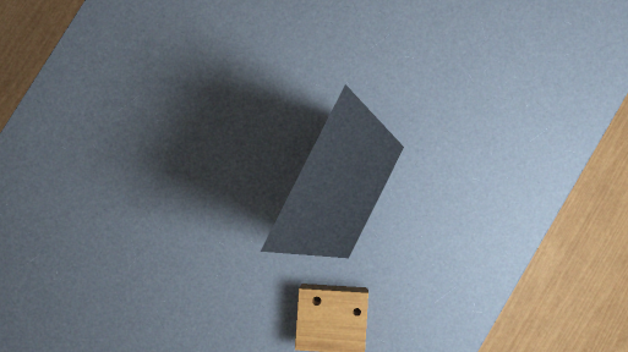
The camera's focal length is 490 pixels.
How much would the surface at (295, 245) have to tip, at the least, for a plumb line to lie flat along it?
20 deg
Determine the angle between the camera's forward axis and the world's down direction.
5 deg
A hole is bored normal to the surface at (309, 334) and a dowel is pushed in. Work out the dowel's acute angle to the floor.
90 deg
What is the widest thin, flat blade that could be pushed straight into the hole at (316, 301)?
0.009 meters
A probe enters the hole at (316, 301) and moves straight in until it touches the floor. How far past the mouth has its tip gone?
0.017 meters
